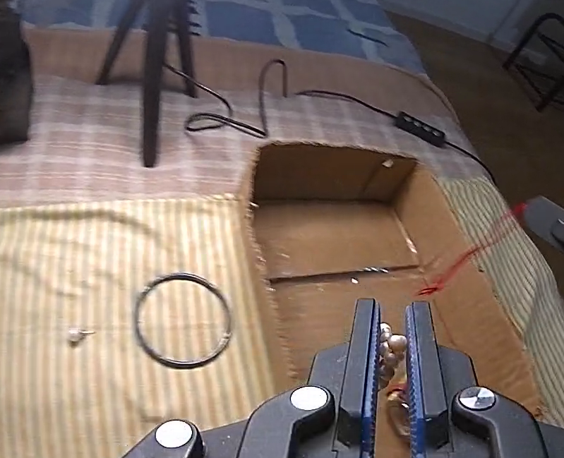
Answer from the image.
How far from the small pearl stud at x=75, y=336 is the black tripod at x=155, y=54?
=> It comes to 0.224 meters.
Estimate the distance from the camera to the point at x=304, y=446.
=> Depth: 0.074 meters.
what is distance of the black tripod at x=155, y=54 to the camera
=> 0.331 meters, roughly.
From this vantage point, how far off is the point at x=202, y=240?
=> 0.341 meters or so.
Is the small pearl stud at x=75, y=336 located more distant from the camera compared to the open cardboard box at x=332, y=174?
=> No
